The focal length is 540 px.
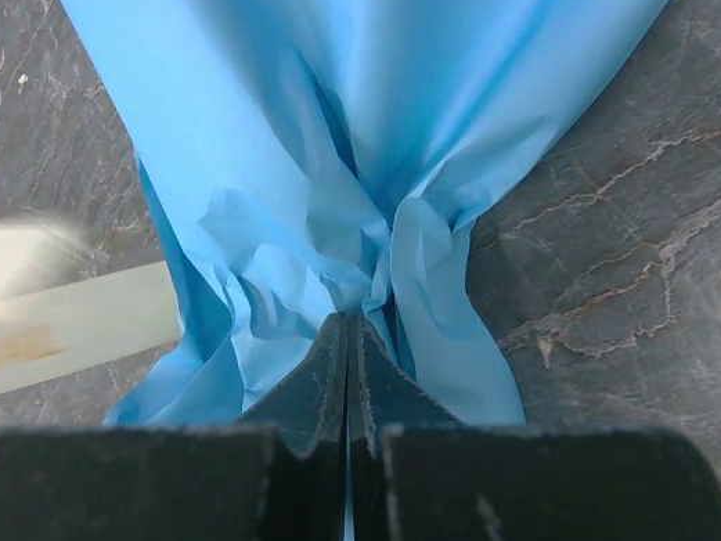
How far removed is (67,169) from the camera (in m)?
0.26

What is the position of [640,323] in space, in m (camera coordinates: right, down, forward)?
(0.073, 0.014, 0.141)

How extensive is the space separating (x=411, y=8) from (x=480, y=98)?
0.098 ft

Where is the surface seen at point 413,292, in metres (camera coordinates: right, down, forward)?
(0.014, 0.006, 0.148)

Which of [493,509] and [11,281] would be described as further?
[11,281]

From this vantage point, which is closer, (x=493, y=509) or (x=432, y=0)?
(x=493, y=509)

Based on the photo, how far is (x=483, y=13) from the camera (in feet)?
0.46

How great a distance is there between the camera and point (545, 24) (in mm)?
132

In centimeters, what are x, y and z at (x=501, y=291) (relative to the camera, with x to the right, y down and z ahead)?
(4.1, 0.6, 15.8)

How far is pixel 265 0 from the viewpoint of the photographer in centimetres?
14.5

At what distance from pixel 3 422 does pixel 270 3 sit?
28.8 centimetres

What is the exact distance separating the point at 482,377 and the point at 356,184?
0.212 ft

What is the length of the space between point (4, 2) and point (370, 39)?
0.24 m

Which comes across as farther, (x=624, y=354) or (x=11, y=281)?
(x=11, y=281)

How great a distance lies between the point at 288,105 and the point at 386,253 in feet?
0.16

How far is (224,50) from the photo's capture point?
0.450ft

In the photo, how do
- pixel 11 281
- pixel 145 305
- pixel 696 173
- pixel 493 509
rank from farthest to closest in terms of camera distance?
pixel 11 281 > pixel 145 305 > pixel 696 173 > pixel 493 509

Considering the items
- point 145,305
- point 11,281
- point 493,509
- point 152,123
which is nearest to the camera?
point 493,509

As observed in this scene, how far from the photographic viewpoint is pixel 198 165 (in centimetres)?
15.0

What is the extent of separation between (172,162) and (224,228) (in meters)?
0.02

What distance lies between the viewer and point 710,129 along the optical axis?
12.9 cm

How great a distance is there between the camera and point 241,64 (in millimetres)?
139

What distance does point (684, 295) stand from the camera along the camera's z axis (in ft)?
0.44
